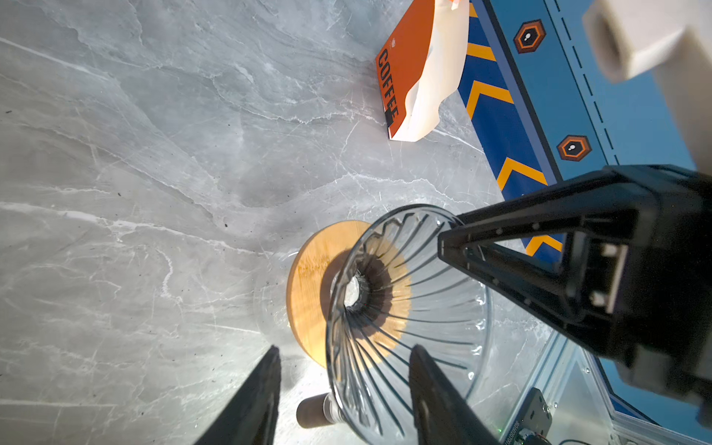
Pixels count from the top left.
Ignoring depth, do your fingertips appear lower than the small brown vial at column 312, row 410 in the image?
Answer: No
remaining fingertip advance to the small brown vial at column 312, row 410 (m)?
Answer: 0.059 metres
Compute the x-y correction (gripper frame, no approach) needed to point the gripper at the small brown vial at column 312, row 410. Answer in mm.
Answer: Left 28 millimetres, down 143 millimetres
